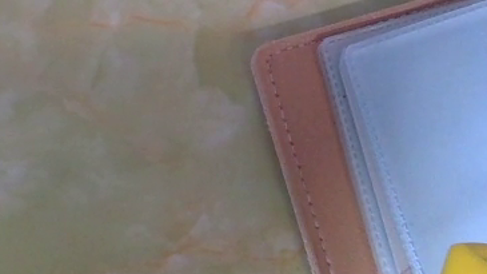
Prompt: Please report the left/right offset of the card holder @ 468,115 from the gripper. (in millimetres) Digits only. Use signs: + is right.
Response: 69

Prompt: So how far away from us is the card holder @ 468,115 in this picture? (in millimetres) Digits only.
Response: 124

